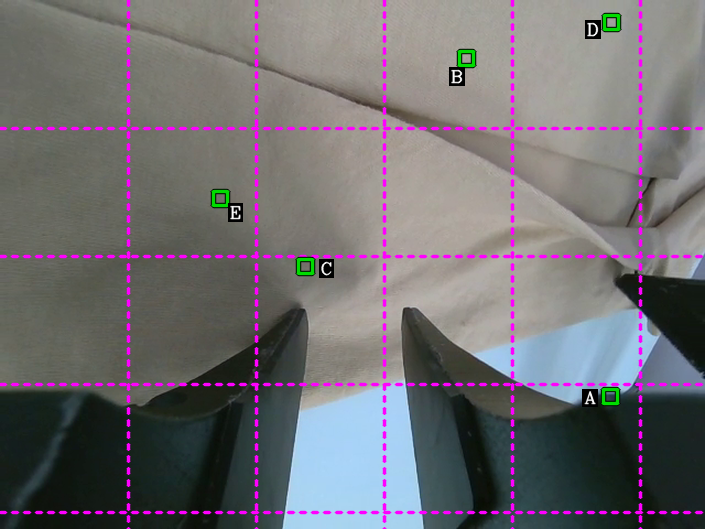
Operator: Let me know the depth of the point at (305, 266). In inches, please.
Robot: 5.6 in.
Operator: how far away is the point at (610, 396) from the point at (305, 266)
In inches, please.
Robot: 4.5 in.
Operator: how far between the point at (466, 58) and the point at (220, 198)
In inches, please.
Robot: 3.8 in.
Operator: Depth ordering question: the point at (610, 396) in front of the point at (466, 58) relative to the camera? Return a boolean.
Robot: True
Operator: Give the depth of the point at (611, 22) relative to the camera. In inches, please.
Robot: 7.7 in.
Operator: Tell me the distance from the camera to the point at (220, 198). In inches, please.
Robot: 4.5 in.
